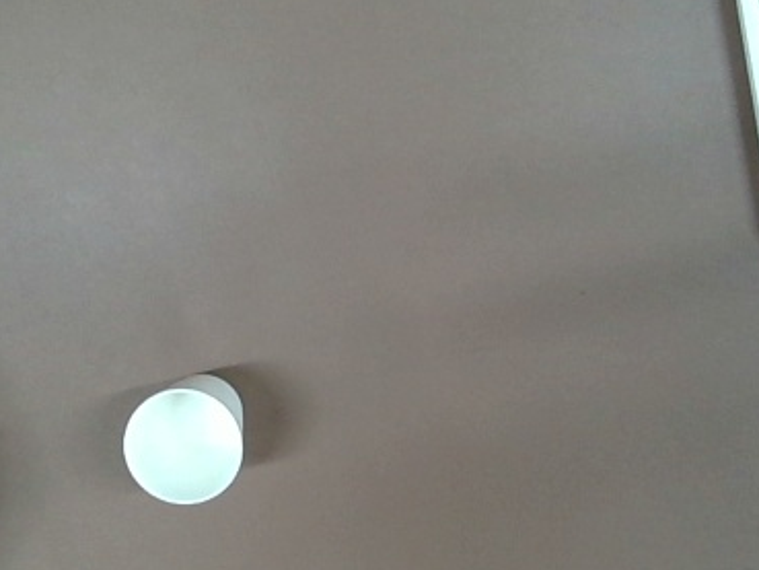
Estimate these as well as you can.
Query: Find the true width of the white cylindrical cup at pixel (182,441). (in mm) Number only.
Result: 75
